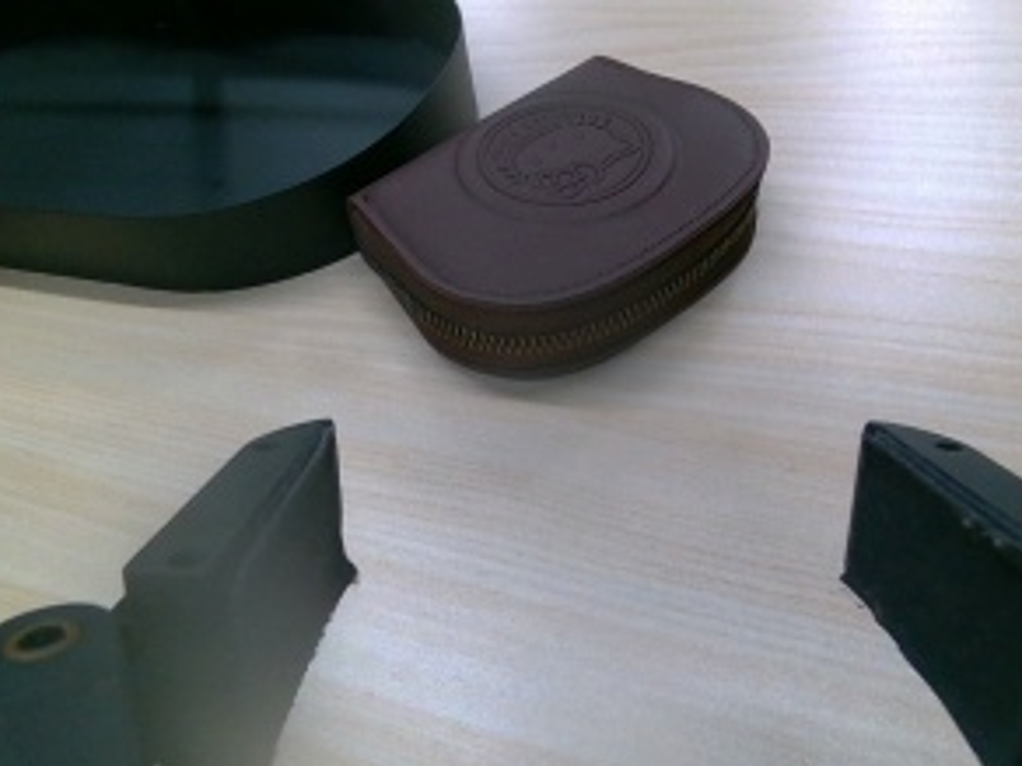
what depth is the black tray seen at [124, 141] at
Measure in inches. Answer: 11.4
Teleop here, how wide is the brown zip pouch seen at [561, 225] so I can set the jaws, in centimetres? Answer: 10.8
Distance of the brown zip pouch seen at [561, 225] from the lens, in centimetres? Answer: 18.9
